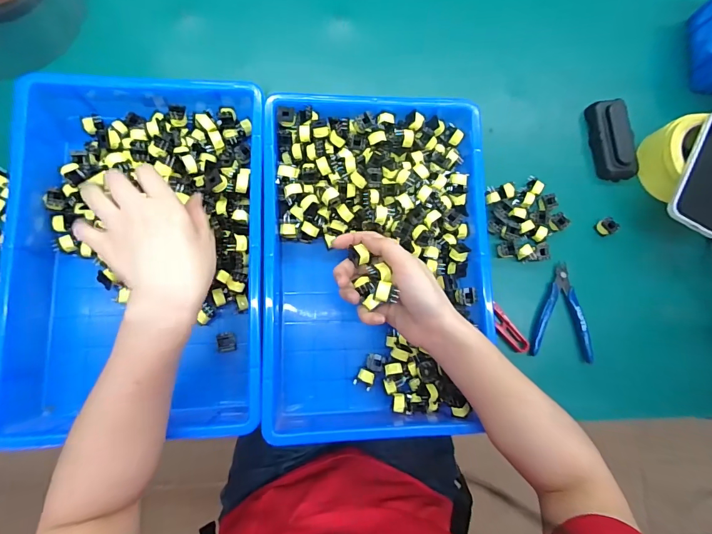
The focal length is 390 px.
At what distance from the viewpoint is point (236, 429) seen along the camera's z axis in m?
0.367

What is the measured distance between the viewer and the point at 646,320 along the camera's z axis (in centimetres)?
57.2

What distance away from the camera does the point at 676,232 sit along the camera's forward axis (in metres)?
0.506

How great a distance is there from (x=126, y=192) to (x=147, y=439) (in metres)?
0.204

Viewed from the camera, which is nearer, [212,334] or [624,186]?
[212,334]

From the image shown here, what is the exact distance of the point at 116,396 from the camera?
29.3 cm

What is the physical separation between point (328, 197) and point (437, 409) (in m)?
0.262

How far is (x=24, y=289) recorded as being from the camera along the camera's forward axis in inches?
15.34

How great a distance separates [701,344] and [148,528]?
1198 mm

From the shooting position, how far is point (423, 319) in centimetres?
33.6

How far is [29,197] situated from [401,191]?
0.386 meters

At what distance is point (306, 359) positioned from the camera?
0.447 meters

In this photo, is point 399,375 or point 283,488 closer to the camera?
point 399,375

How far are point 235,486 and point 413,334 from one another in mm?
383

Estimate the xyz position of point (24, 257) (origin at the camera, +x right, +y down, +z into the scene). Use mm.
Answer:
(-336, -10, 392)

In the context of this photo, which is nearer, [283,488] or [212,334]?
[212,334]

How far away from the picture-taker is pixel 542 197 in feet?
1.613

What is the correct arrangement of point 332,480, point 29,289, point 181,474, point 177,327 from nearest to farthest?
point 177,327, point 29,289, point 332,480, point 181,474

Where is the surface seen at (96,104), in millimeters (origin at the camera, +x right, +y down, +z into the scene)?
(-295, -184, 438)

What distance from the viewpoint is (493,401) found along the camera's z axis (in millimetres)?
352

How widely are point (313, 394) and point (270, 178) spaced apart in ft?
0.795

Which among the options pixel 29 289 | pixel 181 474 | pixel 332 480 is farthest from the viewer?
pixel 181 474

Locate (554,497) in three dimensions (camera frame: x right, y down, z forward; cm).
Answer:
(18.4, 21.5, 36.0)
